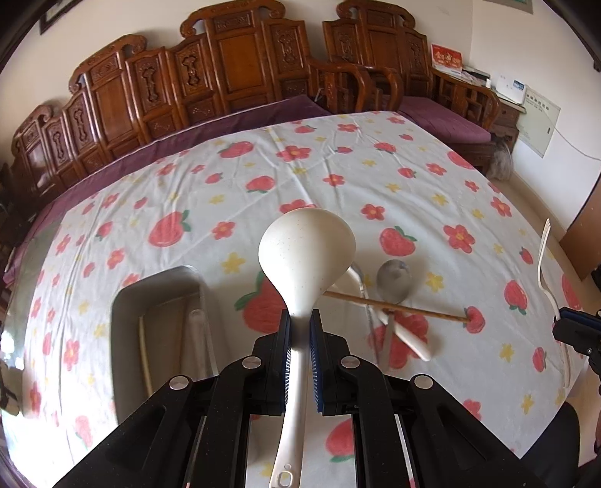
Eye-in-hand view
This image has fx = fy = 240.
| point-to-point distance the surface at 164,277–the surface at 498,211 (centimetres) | 54 |
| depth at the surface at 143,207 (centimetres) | 40 |
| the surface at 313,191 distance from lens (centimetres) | 37 |
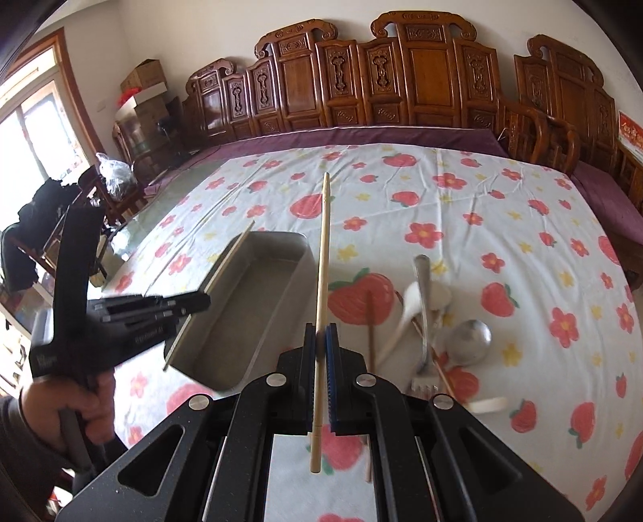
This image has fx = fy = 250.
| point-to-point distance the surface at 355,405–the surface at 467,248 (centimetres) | 31 |
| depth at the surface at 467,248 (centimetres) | 30 |
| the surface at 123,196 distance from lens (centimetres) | 132 |
